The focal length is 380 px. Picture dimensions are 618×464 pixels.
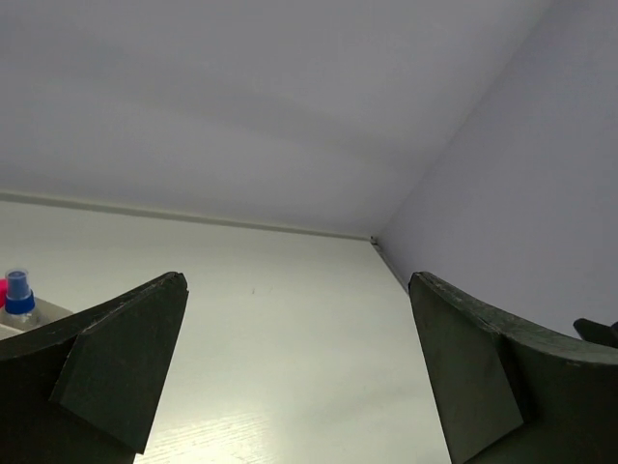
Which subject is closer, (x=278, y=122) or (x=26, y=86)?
(x=26, y=86)

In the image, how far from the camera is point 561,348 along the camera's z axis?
2.82 inches

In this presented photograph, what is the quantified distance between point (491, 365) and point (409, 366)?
0.74 m

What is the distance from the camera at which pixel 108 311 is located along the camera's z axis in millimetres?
100

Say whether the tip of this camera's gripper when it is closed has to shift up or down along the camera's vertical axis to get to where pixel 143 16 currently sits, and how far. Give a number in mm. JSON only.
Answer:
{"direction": "up", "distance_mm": 331}

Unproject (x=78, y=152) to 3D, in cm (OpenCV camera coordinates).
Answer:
(-38.9, -14.2, 62.5)

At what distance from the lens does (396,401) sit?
682mm

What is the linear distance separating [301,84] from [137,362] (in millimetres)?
681

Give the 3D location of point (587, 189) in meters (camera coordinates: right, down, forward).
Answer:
(0.538, -0.093, 0.728)

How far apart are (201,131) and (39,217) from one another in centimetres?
30.0

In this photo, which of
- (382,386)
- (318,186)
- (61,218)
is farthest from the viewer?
(318,186)

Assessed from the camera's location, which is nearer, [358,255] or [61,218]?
[61,218]

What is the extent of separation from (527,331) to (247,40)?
25.57 inches

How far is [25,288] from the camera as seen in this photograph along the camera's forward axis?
0.35 meters

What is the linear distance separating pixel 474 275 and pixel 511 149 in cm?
30.4

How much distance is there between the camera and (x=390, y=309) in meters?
0.89

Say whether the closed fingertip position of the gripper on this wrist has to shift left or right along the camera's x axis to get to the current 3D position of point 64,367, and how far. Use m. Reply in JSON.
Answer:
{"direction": "left", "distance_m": 0.046}

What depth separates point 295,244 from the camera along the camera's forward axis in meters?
0.90

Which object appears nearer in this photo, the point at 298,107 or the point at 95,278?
the point at 95,278

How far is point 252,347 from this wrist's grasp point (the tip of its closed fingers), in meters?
0.51

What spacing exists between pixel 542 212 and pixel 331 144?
0.47 meters

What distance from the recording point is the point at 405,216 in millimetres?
1084

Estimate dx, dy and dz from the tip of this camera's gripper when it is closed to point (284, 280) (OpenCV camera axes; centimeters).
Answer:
(-5.1, 7.3, 63.2)

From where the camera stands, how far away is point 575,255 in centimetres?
73.7

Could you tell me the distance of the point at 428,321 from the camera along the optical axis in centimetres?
13.1

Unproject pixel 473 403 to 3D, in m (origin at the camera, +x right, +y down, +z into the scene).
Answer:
(0.041, 0.042, 0.094)

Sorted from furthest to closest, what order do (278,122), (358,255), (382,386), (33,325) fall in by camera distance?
(358,255)
(278,122)
(382,386)
(33,325)
